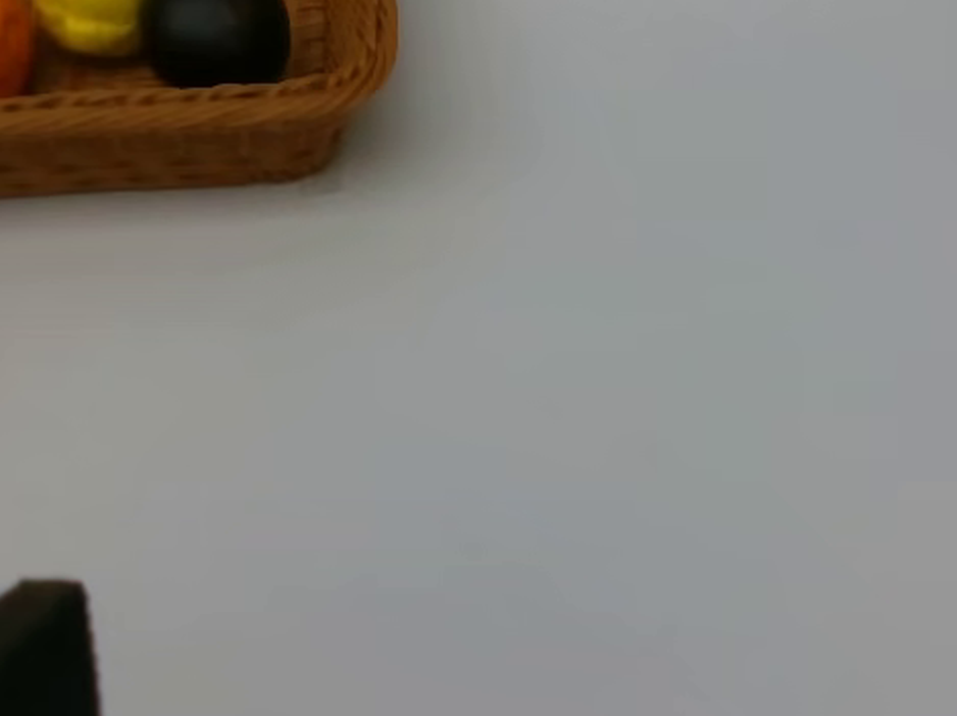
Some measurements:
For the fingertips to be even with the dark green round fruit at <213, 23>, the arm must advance forty-two centimetres.
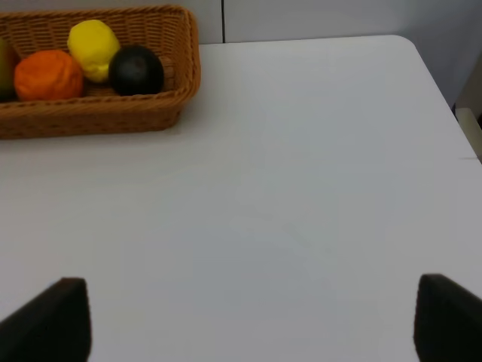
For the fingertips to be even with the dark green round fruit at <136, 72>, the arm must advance forty-two centimetres.
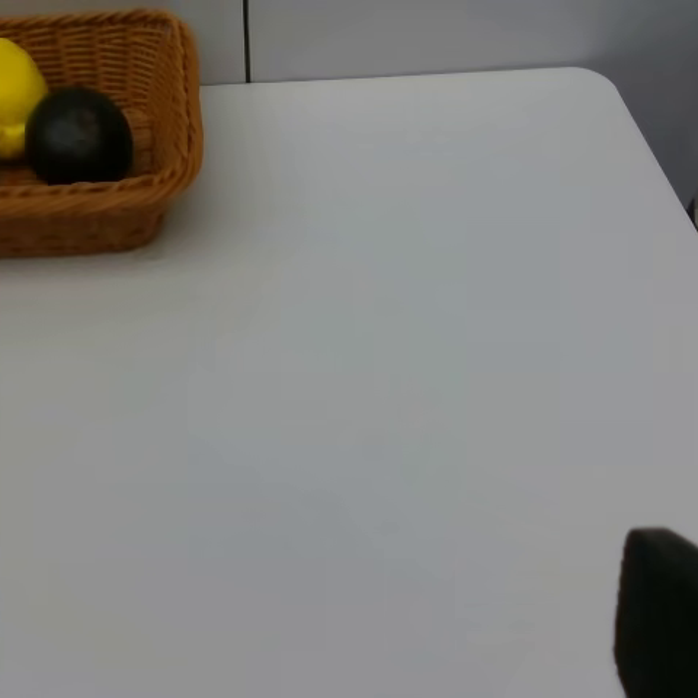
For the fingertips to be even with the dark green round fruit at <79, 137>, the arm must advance forty-two centimetres.
